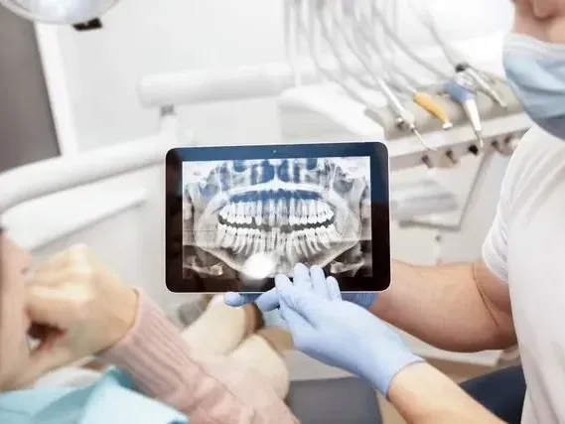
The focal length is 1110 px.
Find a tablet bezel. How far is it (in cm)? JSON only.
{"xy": [292, 153], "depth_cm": 130.8}
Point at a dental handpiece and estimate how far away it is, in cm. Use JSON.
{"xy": [401, 112], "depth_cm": 156.1}
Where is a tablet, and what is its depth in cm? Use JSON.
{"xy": [277, 215], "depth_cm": 132.6}
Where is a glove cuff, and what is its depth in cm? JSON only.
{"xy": [393, 369], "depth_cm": 128.4}
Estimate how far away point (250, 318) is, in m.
1.59
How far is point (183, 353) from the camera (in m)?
1.32
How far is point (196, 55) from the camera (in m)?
2.08
